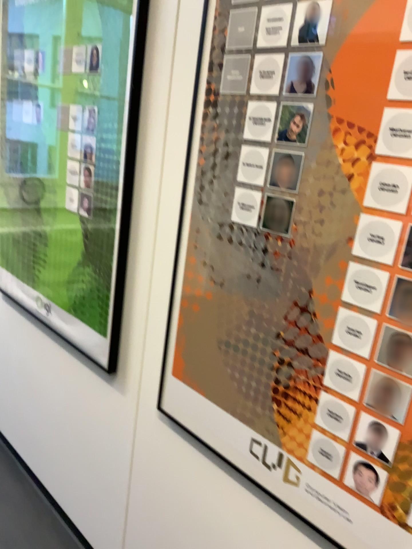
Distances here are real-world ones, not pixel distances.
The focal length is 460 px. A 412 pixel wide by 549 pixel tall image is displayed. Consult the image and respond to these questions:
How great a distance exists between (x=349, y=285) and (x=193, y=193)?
0.45 meters

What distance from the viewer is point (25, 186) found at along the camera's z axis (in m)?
1.74

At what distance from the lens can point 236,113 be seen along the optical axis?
983mm

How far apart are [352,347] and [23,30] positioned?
1531mm

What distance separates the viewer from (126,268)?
1364 millimetres

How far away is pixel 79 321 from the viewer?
5.09ft

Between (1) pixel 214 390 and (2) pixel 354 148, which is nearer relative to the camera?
(2) pixel 354 148

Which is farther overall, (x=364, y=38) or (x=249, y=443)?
(x=249, y=443)

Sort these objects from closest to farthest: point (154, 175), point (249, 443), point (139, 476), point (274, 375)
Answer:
1. point (274, 375)
2. point (249, 443)
3. point (154, 175)
4. point (139, 476)

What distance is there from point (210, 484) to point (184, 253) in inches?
24.2

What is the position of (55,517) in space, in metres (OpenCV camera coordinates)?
(-0.61, 1.02, 1.89)

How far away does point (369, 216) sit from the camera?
2.61ft

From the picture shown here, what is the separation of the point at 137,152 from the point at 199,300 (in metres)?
0.46

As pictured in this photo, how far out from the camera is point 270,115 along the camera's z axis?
0.93 meters

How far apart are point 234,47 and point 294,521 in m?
1.04

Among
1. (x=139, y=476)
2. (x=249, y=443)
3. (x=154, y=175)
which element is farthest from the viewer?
(x=139, y=476)

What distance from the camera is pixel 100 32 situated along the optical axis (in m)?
1.28

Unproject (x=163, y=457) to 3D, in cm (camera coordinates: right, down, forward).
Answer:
(-12, 55, 134)

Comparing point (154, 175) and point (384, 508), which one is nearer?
point (384, 508)

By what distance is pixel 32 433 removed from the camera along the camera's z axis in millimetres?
2021

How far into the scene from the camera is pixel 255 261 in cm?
100

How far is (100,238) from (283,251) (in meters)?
0.68

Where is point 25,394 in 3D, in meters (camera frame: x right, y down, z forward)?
(-0.79, 0.56, 2.03)
